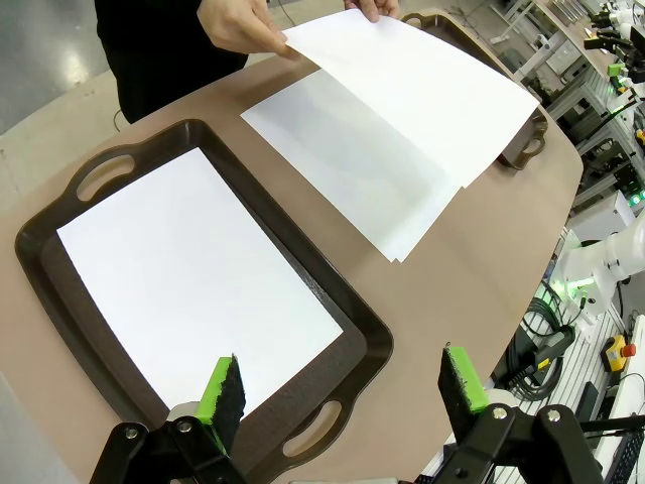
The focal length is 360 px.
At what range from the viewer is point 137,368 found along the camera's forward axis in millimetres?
340

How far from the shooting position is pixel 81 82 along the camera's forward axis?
4.399 ft

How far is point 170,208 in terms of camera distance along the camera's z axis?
40.5cm

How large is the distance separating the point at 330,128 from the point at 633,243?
74.8 centimetres

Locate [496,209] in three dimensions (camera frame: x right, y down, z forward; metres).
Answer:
(0.306, -0.088, 0.606)

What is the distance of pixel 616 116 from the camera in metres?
1.521

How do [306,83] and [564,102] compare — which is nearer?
[306,83]

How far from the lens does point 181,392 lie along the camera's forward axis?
348 millimetres

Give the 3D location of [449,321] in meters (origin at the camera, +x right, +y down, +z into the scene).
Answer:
(0.176, 0.091, 0.495)

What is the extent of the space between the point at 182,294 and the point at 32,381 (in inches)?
8.29

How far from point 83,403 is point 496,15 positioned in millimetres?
4699

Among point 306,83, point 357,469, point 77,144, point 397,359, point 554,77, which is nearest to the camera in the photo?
point 357,469

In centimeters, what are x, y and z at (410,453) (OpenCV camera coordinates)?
(10.8, 25.3, 41.5)

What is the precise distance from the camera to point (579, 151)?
187.0cm

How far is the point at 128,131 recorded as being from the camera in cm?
41.6

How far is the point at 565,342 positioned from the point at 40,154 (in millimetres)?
1971

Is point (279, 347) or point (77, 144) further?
point (77, 144)

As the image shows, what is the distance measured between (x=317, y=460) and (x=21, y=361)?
14.23 inches

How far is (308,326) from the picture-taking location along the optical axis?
0.419m

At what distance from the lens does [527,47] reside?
3155mm

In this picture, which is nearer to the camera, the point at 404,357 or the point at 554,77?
the point at 404,357

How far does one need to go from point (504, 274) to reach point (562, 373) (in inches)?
17.04

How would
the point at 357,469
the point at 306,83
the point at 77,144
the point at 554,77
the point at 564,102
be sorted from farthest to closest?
1. the point at 554,77
2. the point at 564,102
3. the point at 77,144
4. the point at 306,83
5. the point at 357,469
